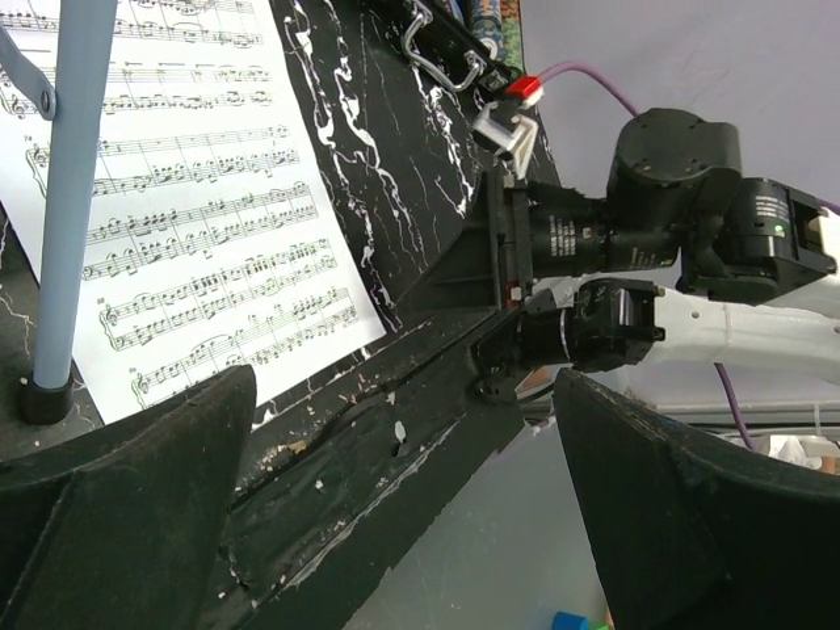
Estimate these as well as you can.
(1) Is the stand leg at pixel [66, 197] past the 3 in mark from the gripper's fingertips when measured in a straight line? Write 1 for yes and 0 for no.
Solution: 1
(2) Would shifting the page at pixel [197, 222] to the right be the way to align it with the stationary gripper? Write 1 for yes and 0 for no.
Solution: 1
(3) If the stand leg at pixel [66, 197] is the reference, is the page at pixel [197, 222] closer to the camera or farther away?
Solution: farther
